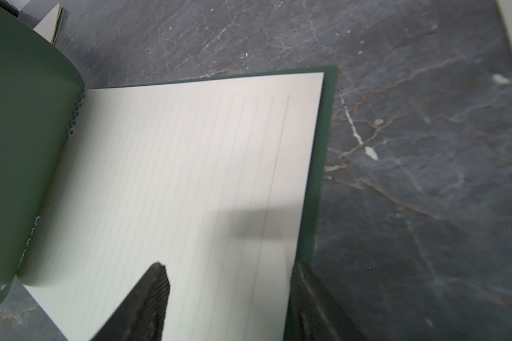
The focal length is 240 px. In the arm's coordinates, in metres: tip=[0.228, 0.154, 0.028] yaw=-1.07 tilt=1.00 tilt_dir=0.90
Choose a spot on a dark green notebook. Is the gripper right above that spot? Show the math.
Dark green notebook: pixel (175, 174)
Spot straight below the gripper: (253, 271)
Gap right in the image: about -0.053 m
Gap up in the image: about 0.051 m
Image right, in the arm's axes = (cos(yaw), sin(yaw)) = (cos(-1.07), sin(-1.07)) = (0.480, -0.877)
Image up, in the arm's axes = (-sin(yaw), cos(yaw)) = (0.877, 0.480)
Move = gap right * image right + gap up * image up = -0.053 * (0.480, -0.877) + 0.051 * (0.877, 0.480) = (0.019, 0.071) m
Goal = tip + move = (0.228, 0.154) + (0.019, 0.071) = (0.247, 0.225) m
Distance to move = sqrt(0.019^2 + 0.071^2) = 0.073 m
Lined up (within 0.02 m)? 0.073 >= 0.02, so no
